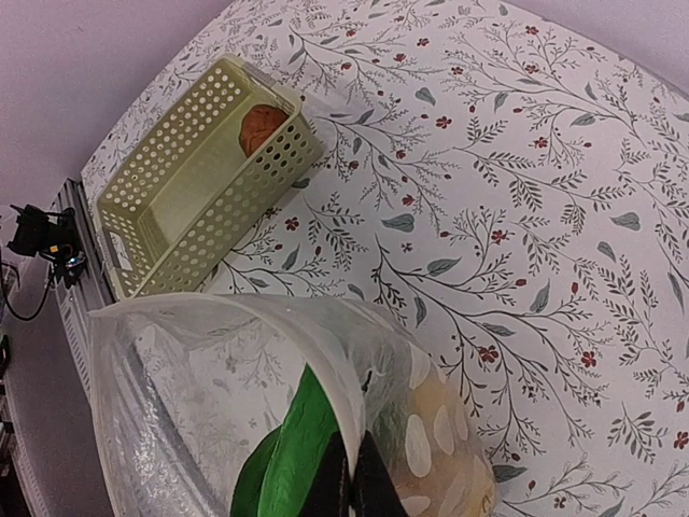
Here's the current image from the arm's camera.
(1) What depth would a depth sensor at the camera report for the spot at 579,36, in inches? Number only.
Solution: 13.4
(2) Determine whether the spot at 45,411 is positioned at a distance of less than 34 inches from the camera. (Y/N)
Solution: Y.
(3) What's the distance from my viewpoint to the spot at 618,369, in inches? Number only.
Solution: 9.5
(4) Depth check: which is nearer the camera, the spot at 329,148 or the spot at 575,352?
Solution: spot at 575,352
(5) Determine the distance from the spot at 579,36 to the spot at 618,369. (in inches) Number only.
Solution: 15.4
